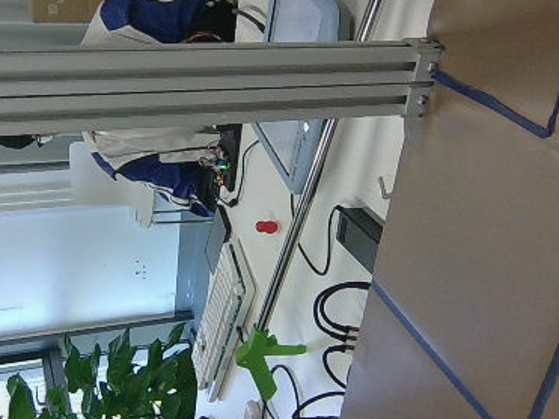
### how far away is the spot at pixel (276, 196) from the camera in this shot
It's about 116.2 centimetres away.

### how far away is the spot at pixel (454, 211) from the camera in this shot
It's about 63.6 centimetres away.

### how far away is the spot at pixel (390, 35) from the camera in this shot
It's about 83.2 centimetres away.

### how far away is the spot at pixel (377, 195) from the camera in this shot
It's about 88.2 centimetres away.

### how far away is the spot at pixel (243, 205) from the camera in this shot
It's about 131.6 centimetres away.

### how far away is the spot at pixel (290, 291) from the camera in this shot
It's about 116.2 centimetres away.

